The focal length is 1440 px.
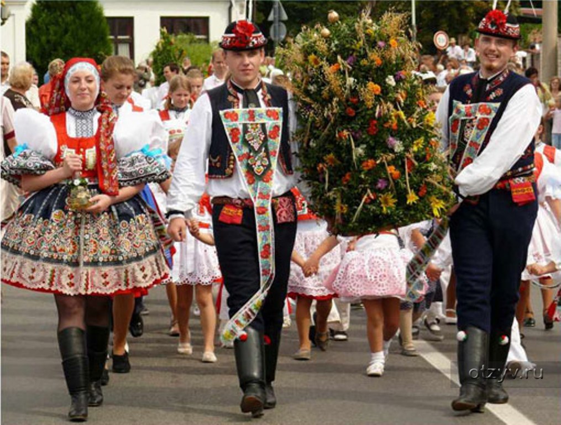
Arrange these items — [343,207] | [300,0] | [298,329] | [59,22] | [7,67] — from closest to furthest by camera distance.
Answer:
[343,207]
[298,329]
[7,67]
[59,22]
[300,0]

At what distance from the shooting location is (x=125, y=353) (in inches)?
380

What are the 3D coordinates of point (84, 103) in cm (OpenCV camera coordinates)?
(-112, -63, 826)

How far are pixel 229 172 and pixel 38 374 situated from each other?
2461 millimetres

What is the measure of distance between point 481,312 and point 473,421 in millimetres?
653

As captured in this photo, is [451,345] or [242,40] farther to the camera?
[451,345]

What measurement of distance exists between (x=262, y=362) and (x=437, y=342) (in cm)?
318

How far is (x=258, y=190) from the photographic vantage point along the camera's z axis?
8031mm

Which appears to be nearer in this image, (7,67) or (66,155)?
(66,155)

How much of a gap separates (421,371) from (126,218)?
2470mm

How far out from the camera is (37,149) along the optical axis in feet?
26.9

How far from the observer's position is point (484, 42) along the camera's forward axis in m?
8.31

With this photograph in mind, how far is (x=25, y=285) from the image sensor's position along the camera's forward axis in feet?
26.3

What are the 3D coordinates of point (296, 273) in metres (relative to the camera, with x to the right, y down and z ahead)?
(0.12, 0.45, 10.52)

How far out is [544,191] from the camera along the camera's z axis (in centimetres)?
1030

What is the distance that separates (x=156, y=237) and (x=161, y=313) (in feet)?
14.4

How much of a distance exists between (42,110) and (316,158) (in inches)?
69.7

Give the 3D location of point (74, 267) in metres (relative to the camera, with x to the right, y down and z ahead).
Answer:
(-1.16, 0.31, 8.10)

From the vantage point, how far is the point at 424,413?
8125 mm

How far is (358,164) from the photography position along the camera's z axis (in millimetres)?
7852

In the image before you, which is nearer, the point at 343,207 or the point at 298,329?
the point at 343,207

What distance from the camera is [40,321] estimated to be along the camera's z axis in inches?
485

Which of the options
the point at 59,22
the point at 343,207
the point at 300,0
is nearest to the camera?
the point at 343,207
